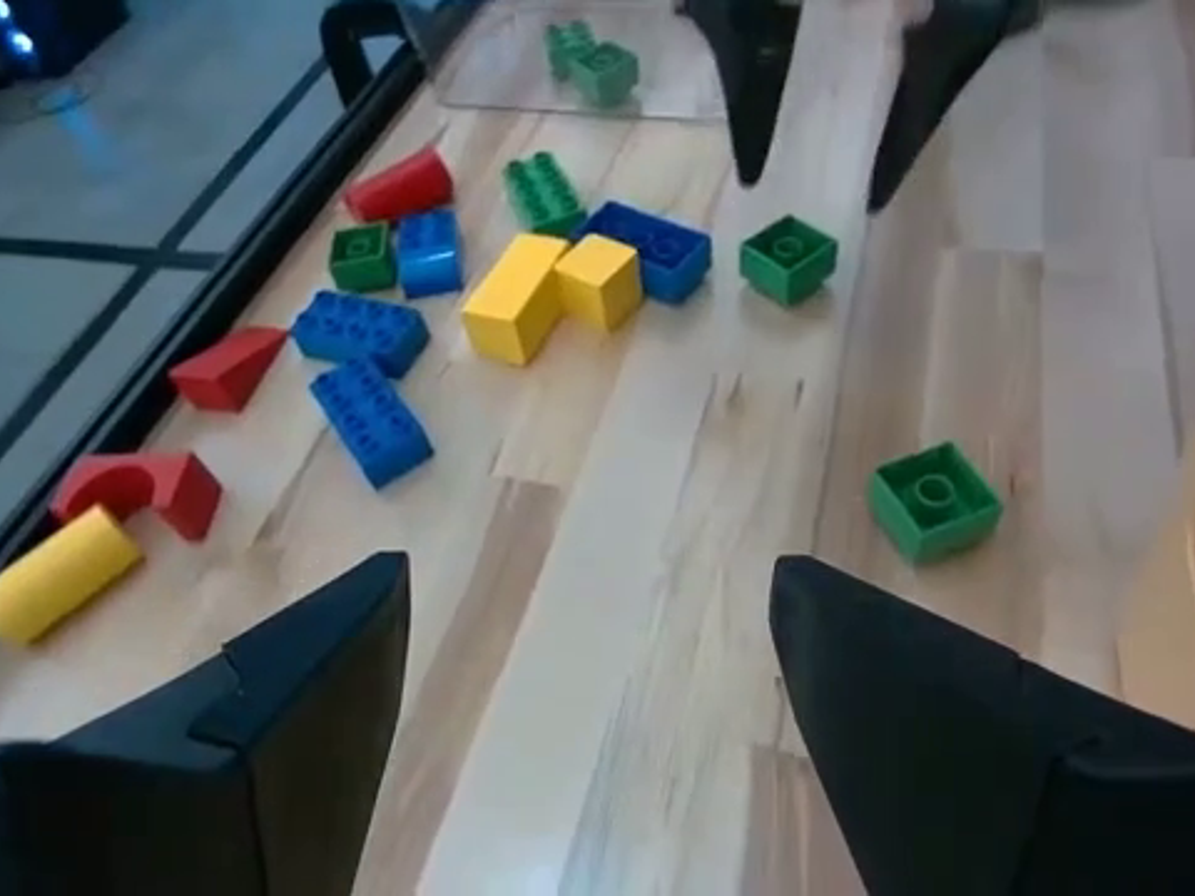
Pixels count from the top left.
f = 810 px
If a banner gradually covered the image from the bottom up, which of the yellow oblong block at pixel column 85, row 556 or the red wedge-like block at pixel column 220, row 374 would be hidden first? the yellow oblong block
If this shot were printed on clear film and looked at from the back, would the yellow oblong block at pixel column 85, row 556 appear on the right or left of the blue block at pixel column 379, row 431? right
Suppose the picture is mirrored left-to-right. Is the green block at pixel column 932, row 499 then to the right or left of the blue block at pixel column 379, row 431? left
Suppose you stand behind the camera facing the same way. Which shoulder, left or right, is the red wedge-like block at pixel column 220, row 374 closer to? left
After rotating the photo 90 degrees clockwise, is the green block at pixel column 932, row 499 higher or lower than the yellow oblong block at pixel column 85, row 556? lower
